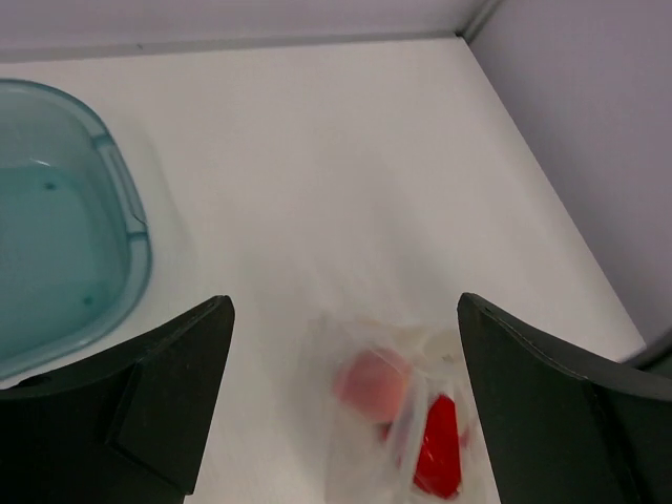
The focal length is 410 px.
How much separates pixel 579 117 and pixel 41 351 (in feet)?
2.437

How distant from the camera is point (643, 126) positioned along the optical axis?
1.871 feet

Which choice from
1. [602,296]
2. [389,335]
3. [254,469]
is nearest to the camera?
[254,469]

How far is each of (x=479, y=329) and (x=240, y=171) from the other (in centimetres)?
41.4

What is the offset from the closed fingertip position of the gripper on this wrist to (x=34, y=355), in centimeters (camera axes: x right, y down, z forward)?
(-21.8, 5.3, 13.7)

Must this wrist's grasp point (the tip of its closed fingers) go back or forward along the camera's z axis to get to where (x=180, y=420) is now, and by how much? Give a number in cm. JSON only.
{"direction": "back", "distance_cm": 4.4}

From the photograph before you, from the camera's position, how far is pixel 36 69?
0.455 m

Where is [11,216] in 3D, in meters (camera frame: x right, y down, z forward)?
(-0.315, -0.034, 0.387)

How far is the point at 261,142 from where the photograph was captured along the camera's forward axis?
513 mm

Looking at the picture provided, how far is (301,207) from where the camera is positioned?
49.6 cm

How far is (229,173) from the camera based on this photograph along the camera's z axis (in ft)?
1.581

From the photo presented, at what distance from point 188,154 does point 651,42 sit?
61.3 centimetres

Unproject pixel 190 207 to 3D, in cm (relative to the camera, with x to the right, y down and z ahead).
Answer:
(-16.6, -5.0, 45.1)

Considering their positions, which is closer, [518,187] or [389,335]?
[389,335]

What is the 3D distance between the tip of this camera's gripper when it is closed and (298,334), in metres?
0.299

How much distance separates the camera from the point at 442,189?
1.907ft

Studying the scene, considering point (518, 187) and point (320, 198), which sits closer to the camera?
point (320, 198)

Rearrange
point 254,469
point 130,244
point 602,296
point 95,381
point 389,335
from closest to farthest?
1. point 95,381
2. point 130,244
3. point 254,469
4. point 389,335
5. point 602,296

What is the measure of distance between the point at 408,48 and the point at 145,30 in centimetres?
40.0

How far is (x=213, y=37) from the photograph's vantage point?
0.550 metres

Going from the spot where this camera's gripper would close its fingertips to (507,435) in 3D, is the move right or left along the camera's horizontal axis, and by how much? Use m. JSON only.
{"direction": "right", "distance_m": 0.042}

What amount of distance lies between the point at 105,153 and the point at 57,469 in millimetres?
360

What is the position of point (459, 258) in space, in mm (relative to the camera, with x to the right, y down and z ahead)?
(157, 8, 544)

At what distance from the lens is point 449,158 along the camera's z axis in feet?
2.000

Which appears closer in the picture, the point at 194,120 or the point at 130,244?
the point at 130,244

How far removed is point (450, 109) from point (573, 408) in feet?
2.122

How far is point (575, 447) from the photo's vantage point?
7.3cm
